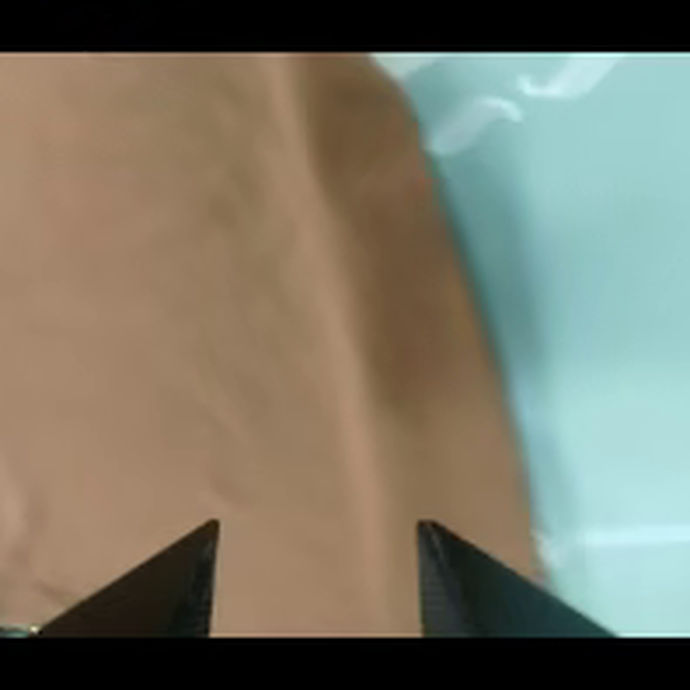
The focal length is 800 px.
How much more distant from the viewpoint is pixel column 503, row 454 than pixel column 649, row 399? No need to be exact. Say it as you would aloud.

thirty-five millimetres

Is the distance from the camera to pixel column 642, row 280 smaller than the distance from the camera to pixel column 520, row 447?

yes

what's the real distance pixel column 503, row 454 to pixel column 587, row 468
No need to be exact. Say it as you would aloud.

twenty-six millimetres

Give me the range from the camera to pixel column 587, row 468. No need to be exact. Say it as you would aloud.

two hundred ten millimetres

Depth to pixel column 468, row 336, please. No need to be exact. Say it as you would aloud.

two hundred twenty-seven millimetres

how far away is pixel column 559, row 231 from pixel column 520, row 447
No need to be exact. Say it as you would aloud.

sixty-one millimetres

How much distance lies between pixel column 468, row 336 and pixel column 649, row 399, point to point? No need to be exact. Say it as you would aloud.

fifty-three millimetres

